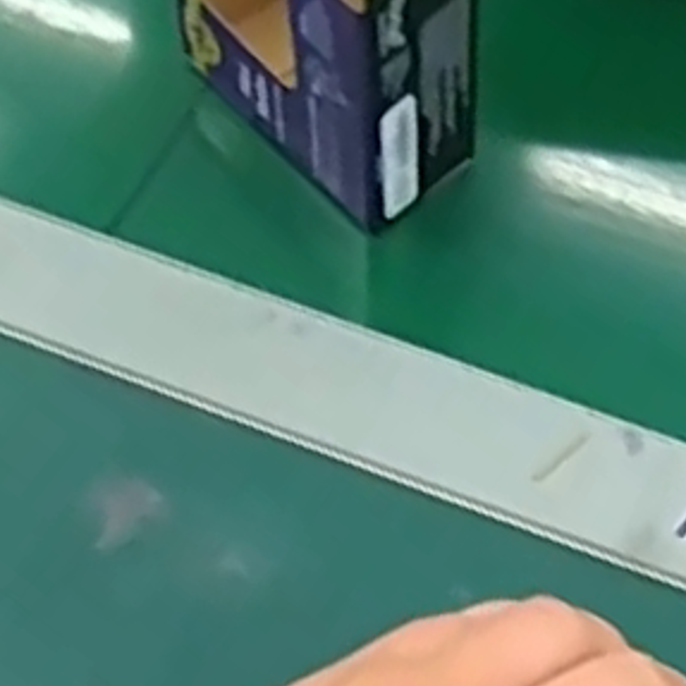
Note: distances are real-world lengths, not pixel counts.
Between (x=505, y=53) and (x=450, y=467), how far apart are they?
0.631 ft

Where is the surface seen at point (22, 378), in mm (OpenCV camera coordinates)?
(-94, 10, 458)

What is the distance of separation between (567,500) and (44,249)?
174 mm

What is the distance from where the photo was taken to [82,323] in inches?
18.12

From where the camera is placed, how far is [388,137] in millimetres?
432

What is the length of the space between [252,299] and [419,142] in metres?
0.07

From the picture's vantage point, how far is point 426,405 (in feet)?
1.42

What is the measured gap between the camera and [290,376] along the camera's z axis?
1.459 ft

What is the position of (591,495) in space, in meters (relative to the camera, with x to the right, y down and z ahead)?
(0.069, 0.042, 0.416)

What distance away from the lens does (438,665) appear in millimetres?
283

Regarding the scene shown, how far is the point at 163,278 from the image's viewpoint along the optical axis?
0.46 meters

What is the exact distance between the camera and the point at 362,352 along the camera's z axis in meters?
0.44

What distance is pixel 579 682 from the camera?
10.86 inches

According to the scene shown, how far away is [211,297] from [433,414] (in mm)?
75

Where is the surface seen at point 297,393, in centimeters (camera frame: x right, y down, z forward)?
(-1.3, 1.5, 44.4)

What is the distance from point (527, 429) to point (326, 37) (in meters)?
0.12

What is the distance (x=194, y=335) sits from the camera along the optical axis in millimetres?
451

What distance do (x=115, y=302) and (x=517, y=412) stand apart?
4.93 inches
